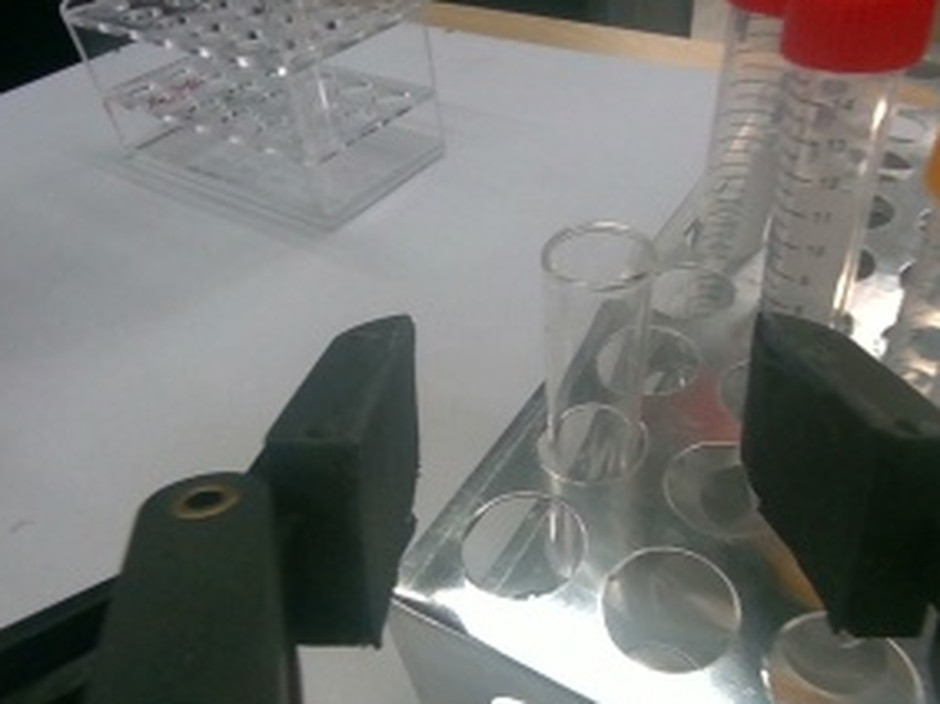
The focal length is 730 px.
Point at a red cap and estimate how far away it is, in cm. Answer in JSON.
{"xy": [855, 31], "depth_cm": 10.1}
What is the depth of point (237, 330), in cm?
26.8
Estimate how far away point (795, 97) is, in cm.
11.3
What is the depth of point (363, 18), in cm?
30.2
